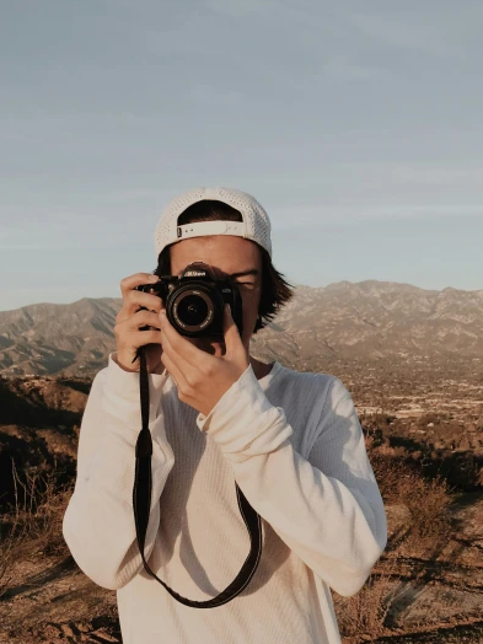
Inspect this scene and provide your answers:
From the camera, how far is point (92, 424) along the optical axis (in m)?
1.30

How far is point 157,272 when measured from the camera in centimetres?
152

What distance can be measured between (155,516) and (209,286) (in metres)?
0.46

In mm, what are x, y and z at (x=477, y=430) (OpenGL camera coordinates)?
(9052, -4194, -24129)

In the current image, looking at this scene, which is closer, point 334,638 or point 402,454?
point 334,638

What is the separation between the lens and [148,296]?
128 cm

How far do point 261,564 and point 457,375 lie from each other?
67210 millimetres

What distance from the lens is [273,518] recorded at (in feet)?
3.45

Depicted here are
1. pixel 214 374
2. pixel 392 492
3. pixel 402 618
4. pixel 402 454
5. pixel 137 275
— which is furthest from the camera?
pixel 402 454

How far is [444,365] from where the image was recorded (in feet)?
259

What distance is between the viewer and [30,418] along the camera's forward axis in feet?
45.2

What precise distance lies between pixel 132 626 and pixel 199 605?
19 cm

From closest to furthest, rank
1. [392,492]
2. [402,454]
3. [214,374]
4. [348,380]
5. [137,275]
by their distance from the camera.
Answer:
[214,374]
[137,275]
[392,492]
[402,454]
[348,380]

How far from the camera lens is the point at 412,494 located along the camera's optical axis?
7.42 meters

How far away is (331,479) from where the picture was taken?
1086mm

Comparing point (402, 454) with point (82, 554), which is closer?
point (82, 554)

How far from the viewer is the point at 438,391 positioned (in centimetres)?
4650

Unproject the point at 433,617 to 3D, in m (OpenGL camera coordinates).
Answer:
(1.41, -2.18, -4.57)

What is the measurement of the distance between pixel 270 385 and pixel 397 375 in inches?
2498

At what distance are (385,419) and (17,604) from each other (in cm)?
2073

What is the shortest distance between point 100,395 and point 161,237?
14.8 inches

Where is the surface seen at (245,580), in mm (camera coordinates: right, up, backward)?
(7, -475, -1121)

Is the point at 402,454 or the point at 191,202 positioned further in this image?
the point at 402,454
